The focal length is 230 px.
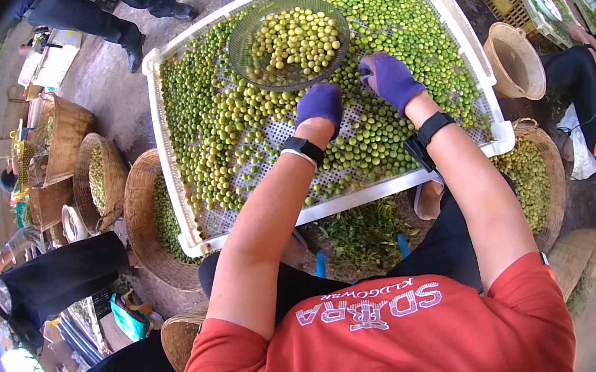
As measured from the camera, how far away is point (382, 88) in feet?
1.075

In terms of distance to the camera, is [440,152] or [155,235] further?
[155,235]

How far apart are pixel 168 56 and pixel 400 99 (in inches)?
24.98

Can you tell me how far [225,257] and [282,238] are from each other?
0.083m

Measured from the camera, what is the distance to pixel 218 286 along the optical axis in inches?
9.50

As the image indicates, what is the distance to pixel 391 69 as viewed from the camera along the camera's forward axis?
30.6cm

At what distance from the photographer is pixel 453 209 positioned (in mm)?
308

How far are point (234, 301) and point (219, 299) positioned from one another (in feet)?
0.067

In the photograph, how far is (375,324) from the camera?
19.4 centimetres

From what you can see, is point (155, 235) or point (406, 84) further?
point (155, 235)

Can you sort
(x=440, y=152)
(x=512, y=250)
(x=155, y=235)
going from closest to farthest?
(x=512, y=250) < (x=440, y=152) < (x=155, y=235)

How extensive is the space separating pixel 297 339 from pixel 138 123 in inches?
49.23

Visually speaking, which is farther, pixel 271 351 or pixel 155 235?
pixel 155 235

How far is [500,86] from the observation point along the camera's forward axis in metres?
0.498

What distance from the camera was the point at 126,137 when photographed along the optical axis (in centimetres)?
95.8

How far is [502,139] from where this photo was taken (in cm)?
32.6

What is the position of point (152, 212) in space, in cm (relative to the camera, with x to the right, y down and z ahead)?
(-68.5, 11.9, 90.2)

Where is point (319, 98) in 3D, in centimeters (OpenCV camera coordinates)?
(3.6, -14.7, 35.9)

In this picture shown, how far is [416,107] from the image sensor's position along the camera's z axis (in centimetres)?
29.2

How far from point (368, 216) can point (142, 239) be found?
935mm

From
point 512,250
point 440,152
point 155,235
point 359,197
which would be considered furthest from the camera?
point 155,235

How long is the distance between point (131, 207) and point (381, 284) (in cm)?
97.3

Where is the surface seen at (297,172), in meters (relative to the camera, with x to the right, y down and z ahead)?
(-0.001, -0.020, 0.327)
